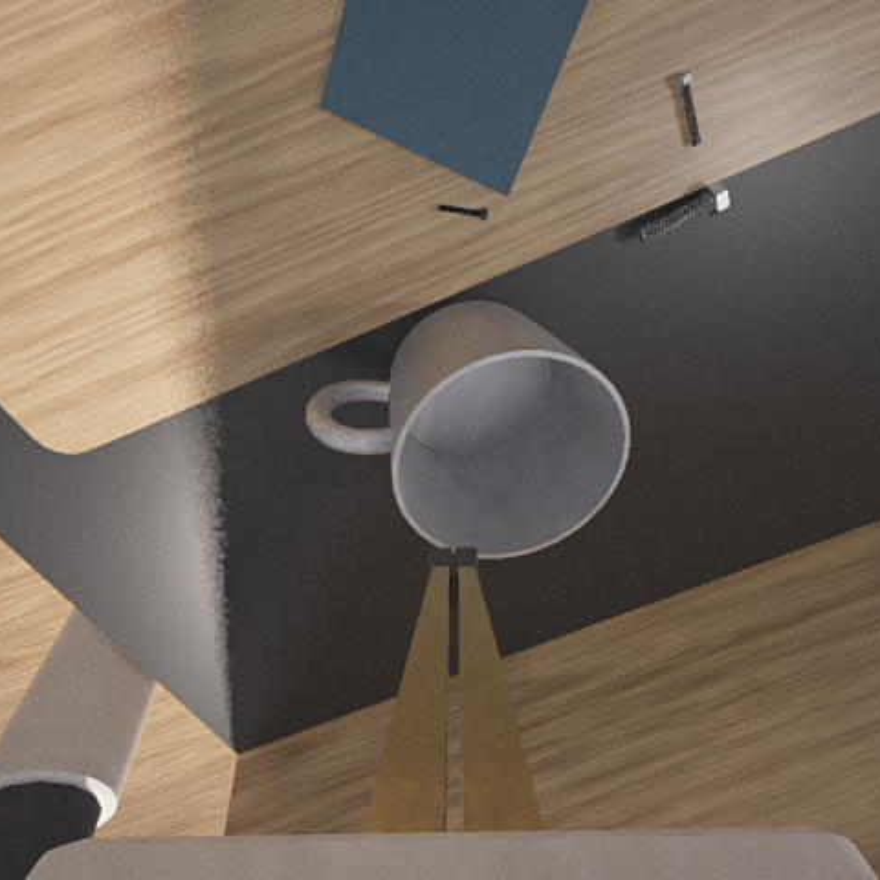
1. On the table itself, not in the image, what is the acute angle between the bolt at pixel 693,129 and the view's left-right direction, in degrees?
61
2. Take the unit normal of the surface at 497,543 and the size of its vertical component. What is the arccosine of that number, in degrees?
88
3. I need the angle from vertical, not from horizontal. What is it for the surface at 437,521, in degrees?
2
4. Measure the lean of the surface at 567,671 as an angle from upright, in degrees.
0
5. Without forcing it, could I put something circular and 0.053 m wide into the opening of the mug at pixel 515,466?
Yep.
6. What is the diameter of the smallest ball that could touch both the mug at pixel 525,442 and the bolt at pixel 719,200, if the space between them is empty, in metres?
0.063
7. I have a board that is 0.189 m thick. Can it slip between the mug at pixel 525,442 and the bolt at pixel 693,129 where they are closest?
Nope.
